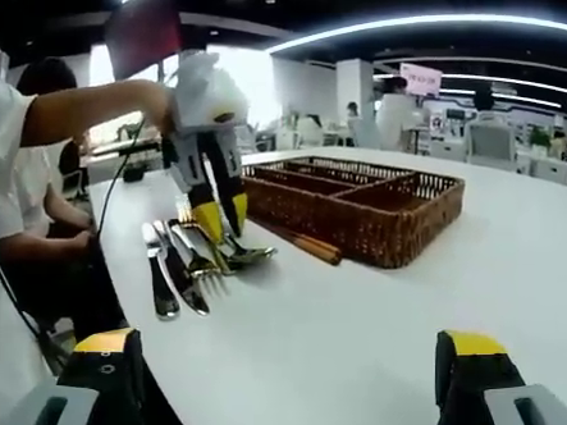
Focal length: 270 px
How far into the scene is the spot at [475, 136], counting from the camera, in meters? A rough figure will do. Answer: approximately 1.74 meters
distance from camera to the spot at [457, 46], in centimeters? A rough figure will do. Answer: approximately 332 centimeters
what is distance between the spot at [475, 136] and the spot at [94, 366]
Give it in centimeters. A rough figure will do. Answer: approximately 242 centimeters
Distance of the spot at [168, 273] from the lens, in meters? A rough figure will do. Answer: approximately 0.24 meters
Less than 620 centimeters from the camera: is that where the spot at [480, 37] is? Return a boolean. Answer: true
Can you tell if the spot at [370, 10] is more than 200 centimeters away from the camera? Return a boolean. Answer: true
